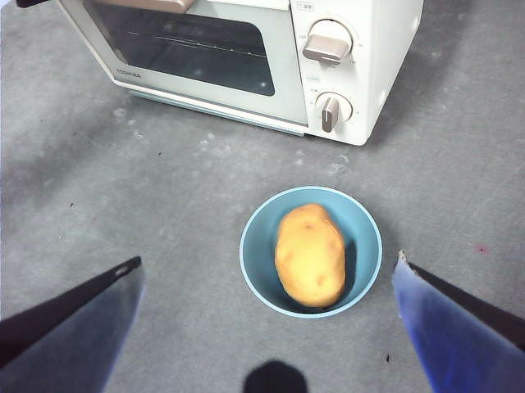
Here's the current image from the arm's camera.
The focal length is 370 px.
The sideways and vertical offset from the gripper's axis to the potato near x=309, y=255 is 3.4 centimeters to the right and 8.6 centimeters down.
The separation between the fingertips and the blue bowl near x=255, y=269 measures 20.0 centimeters.
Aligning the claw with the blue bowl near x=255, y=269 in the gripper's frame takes 1.2 centimeters to the left and 10.9 centimeters down.
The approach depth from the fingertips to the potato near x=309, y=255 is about 15.4 centimeters.
